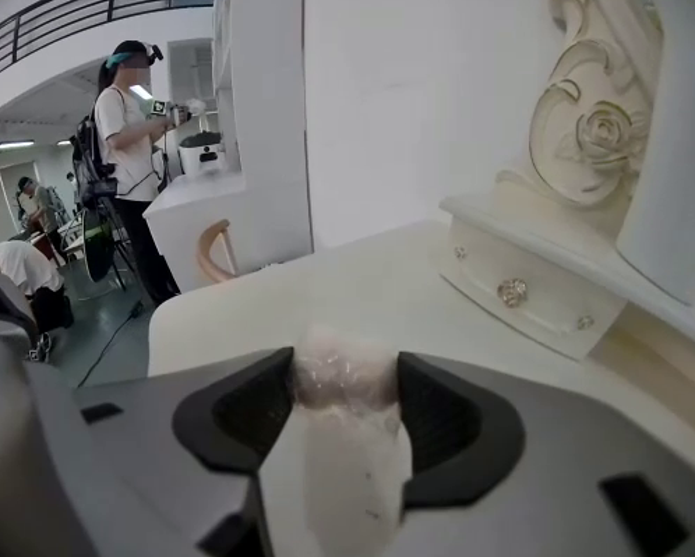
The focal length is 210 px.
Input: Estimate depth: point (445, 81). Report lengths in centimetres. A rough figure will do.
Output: 23 centimetres
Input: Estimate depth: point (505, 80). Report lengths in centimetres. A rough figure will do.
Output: 16 centimetres
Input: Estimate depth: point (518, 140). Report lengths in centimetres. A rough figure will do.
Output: 19 centimetres
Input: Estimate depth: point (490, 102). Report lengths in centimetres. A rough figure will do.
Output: 19 centimetres
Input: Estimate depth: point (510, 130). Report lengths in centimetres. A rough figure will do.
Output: 19 centimetres
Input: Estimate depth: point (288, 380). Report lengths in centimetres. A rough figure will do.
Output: 9 centimetres
